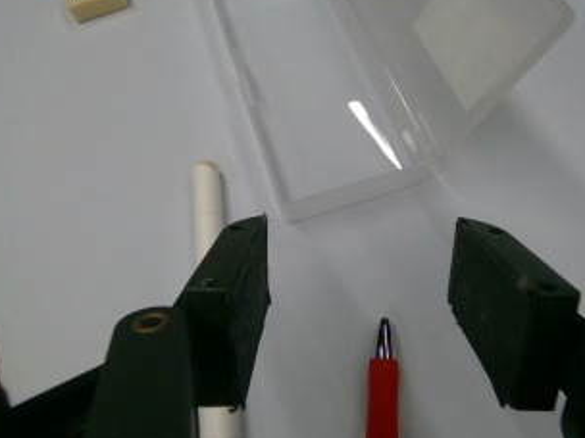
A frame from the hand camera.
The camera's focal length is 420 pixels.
Operator: What's the depth of the red pen located at (381, 390) in this frame?
[A] 6.1 inches [B] 2.9 inches [C] 1.4 inches [D] 12.5 inches
Robot: A
Operator: Give the range difference of the case located at (364, 102) relative to the white pen located at (208, 218).
[A] 0.7 inches [B] 1.2 inches [C] 2.0 inches
Robot: B
Operator: Which of the surface at (432, 267) and the surface at (524, 323) is at the front, depth-wise?
[A] the surface at (432, 267) [B] the surface at (524, 323)
Robot: B
Operator: Checking: how far is the surface at (50, 29) from my camera right now?
[A] 47.9 inches [B] 10.3 inches [C] 22.2 inches [D] 4.8 inches
Robot: B
Operator: Could you estimate how far the surface at (466, 83) is from the camera?
[A] 6.5 inches [B] 13.7 inches [C] 3.0 inches
Robot: A
